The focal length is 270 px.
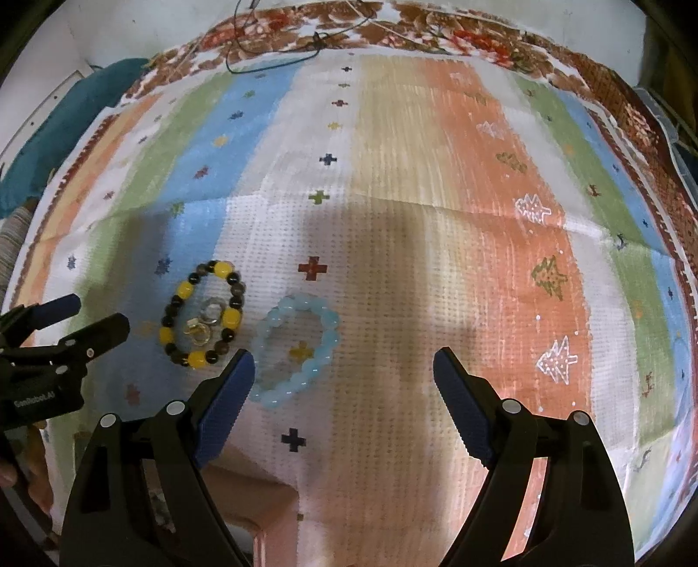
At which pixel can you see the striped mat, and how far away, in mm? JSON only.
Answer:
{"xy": [393, 153], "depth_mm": 227}

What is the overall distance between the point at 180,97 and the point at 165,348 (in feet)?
1.585

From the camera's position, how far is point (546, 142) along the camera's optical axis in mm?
247

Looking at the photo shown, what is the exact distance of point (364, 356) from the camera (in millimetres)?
159

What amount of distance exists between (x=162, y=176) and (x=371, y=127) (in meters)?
0.252

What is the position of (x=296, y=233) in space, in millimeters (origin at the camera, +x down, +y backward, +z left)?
(-38, -195, 38)

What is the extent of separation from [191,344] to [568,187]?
15.63 inches

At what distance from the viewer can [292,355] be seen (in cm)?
16.1

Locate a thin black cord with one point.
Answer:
(272, 56)

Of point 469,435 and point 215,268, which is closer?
point 469,435

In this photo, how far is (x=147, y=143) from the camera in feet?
0.943

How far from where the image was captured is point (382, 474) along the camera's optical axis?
12.8 centimetres

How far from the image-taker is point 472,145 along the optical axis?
233 mm

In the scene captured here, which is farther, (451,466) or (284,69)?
(284,69)

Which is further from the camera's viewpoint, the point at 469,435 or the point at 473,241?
the point at 473,241

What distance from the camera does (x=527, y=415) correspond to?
2.52 inches

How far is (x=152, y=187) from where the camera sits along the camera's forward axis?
0.242 metres

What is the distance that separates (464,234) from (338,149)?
0.141m

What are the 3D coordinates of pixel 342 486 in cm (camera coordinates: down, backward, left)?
(11.9, -12.6, 0.3)

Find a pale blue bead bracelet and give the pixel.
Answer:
(325, 327)
